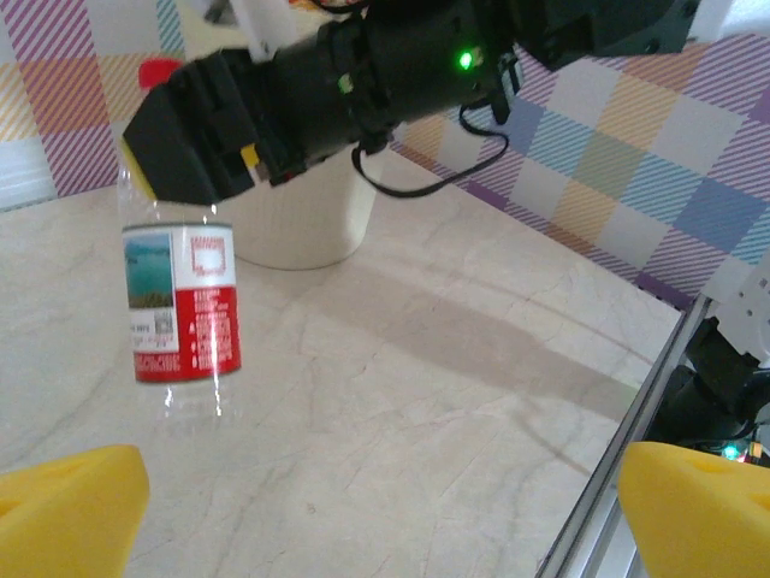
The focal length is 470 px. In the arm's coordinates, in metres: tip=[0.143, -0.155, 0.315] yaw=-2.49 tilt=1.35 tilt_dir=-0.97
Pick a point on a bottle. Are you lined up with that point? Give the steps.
Bottle: at (184, 302)
Going straight down, the gripper lands: below the picture
Gap right in the picture ≈ -0.090 m
Gap up in the picture ≈ 0.152 m
Picture right, in the arm's axes = (cos(yaw), sin(yaw)) = (cos(-2.49), sin(-2.49)) = (-0.795, -0.606)
Picture up, in the arm's axes = (-sin(yaw), cos(yaw)) = (0.606, -0.795)
Move = gap right × picture right + gap up × picture up = -0.090 × (-0.795, -0.606) + 0.152 × (0.606, -0.795) = (0.164, -0.066) m
New position = tip + move = (0.143, -0.155) + (0.164, -0.066) = (0.307, -0.221) m
Distance to move = √(0.164² + (-0.066)²) = 0.177 m
Lined up (within 0.02 m)? 0.177 ≥ 0.02, so no
